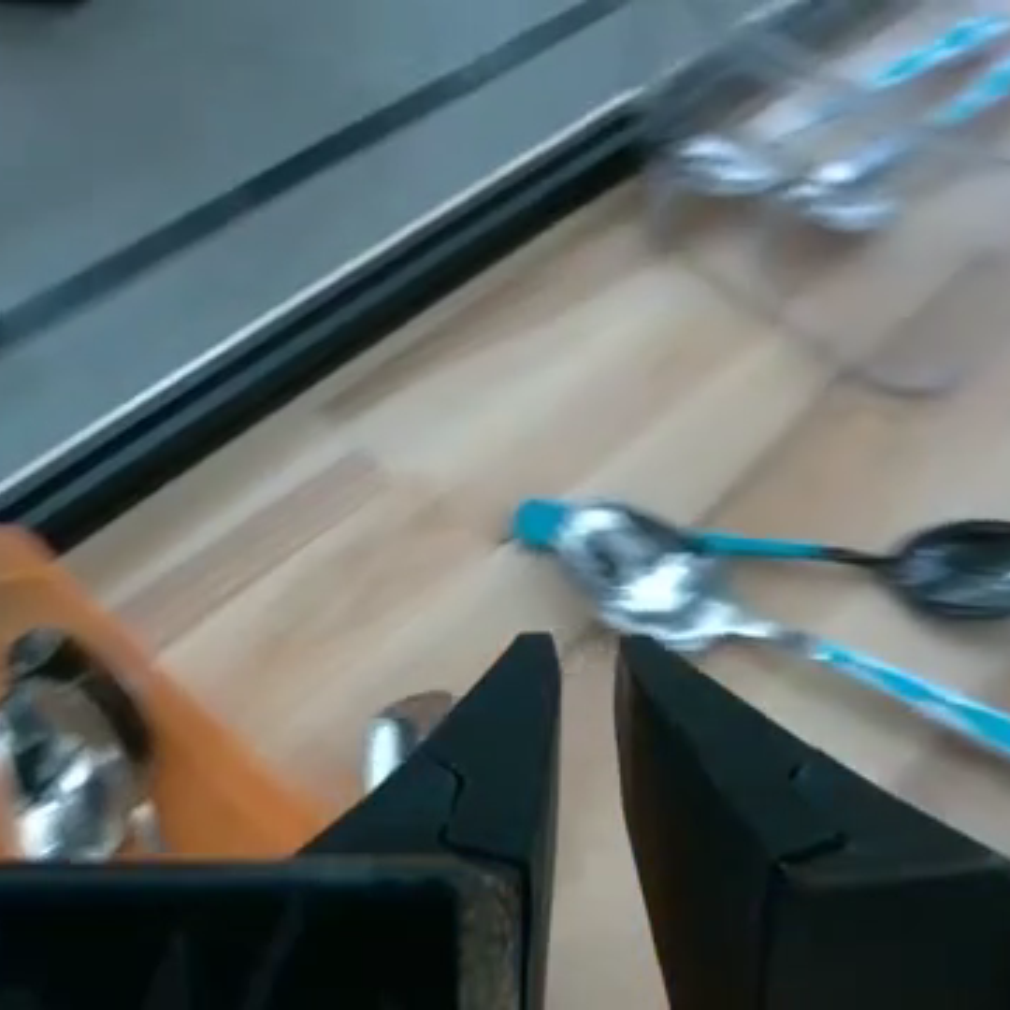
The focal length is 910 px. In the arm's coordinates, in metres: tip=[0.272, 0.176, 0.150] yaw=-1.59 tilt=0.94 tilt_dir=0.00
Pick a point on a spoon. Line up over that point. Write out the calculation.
Spoon: at (643, 573)
Spot straight below the gripper: (561, 913)
Error right in the image ≈ 0.026 m
Error up in the image ≈ 0.090 m
Image right, in the arm's axes = (cos(yaw), sin(yaw)) = (cos(-1.59), sin(-1.59)) = (-0.019, -1.000)
Image up, in the arm's axes = (-sin(yaw), cos(yaw)) = (1.000, -0.019)
Move = error right × image right + error up × image up = 0.026 × (-0.019, -1.000) + 0.090 × (1.000, -0.019) = (0.090, -0.028) m
New position = tip + move = (0.272, 0.176) + (0.090, -0.028) = (0.362, 0.148) m
Distance to move = √(0.090² + (-0.028)²) = 0.094 m
Lined up to begin with (within 0.02 m)? 0.094 ≥ 0.02, so no
